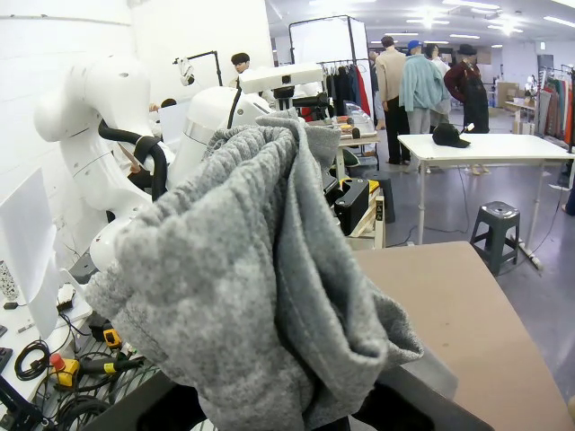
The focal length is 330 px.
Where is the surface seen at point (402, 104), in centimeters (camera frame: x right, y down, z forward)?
(134.0, -141.6, 350.0)

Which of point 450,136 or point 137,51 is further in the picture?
point 137,51

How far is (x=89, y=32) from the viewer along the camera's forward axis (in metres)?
2.602

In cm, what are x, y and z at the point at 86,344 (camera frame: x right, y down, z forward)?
(-61.5, 36.5, 81.8)

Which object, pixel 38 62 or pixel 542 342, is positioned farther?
pixel 38 62

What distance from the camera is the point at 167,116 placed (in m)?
1.953

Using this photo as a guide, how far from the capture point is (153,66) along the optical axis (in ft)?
11.832

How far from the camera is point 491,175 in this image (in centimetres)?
363.6

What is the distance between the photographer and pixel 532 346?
1.540ft

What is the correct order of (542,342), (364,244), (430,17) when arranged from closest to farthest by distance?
(542,342), (364,244), (430,17)

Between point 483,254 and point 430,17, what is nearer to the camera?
point 483,254

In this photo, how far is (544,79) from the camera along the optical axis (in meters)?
3.283

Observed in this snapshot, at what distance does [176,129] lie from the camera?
6.513 ft

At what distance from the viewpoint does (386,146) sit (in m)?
4.746

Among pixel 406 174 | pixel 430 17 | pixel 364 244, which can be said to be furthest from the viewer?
pixel 430 17

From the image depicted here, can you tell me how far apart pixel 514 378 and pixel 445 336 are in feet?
0.554

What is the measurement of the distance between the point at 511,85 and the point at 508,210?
201.11 inches

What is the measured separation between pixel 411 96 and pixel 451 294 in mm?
3318

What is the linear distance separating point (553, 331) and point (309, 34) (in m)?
4.455

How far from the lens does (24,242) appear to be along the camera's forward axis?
64.3 centimetres

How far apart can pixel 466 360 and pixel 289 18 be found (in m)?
5.221

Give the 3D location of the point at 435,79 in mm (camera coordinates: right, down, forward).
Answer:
(1726, -1707, 3293)

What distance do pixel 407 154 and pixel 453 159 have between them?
277.0 centimetres
